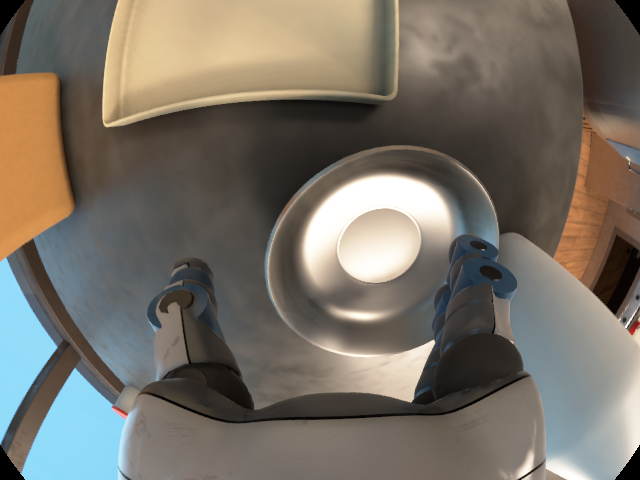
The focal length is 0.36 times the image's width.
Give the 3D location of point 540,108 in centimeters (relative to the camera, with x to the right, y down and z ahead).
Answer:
(20.7, -12.4, 11.7)

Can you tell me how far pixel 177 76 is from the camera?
4.58 inches

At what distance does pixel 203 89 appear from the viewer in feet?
0.405

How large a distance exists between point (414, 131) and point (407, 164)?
0.127ft

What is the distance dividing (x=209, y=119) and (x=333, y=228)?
0.122m

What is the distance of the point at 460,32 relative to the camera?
0.100 m

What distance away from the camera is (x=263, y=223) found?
6.79 inches

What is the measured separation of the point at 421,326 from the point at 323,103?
0.619 ft

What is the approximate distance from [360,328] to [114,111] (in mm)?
284

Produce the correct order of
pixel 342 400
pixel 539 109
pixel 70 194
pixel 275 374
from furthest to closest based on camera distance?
pixel 275 374
pixel 70 194
pixel 539 109
pixel 342 400

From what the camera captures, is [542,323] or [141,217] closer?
[542,323]

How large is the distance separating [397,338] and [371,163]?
143 mm

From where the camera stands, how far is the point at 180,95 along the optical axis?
12.4 centimetres

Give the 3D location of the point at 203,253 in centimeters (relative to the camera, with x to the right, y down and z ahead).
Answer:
(-10.3, 1.2, 18.5)

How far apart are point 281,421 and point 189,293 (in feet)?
0.215

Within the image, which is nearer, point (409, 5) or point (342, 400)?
point (342, 400)

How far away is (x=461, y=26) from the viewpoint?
3.80 inches

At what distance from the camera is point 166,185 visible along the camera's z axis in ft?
0.516

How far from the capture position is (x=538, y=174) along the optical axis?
14.5cm

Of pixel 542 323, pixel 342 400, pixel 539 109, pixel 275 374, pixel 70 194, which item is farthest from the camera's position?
pixel 275 374

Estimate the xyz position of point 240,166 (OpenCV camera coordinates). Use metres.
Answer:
(-0.057, -0.053, 0.153)

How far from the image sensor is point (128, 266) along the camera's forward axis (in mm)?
195

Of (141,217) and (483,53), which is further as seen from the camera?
(141,217)
